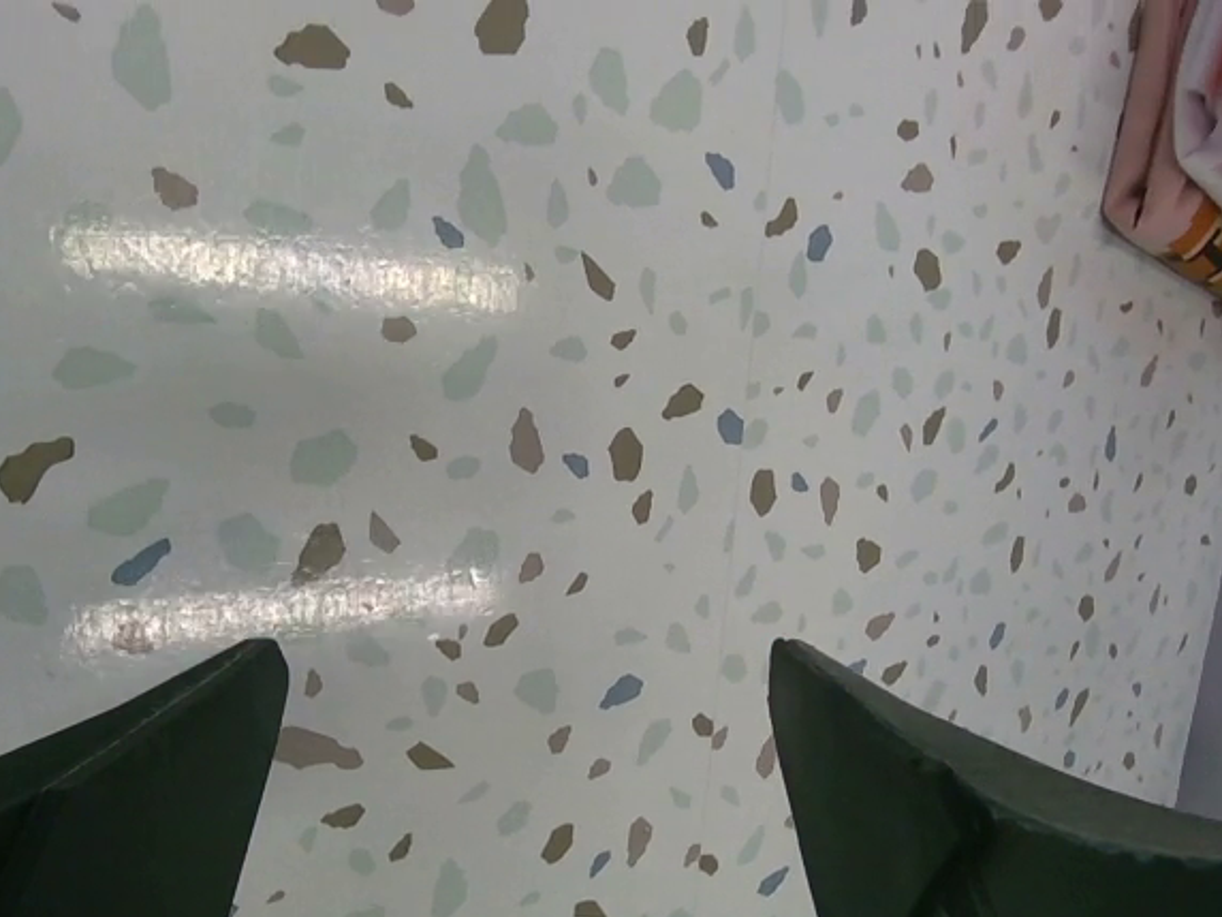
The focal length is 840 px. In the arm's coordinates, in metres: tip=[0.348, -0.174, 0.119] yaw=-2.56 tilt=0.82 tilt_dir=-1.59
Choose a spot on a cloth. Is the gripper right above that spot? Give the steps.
Cloth: pixel (1156, 204)
Spot straight below the gripper: (337, 541)
Offset right in the image ≈ 0.413 m
Offset up in the image ≈ 0.131 m
Image right, in the arm's axes = (cos(yaw), sin(yaw)) = (cos(-2.56), sin(-2.56)) = (-0.836, -0.549)
Image up, in the arm's axes = (-sin(yaw), cos(yaw)) = (0.549, -0.836)
Move = offset right · image right + offset up · image up = 0.413 · (-0.836, -0.549) + 0.131 · (0.549, -0.836) = (-0.273, -0.336) m
New position = tip + move = (0.348, -0.174) + (-0.273, -0.336) = (0.075, -0.510) m
Distance to move = √((-0.273)² + (-0.336)²) = 0.433 m
Lined up (within 0.02 m)? 0.433 ≥ 0.02, so no
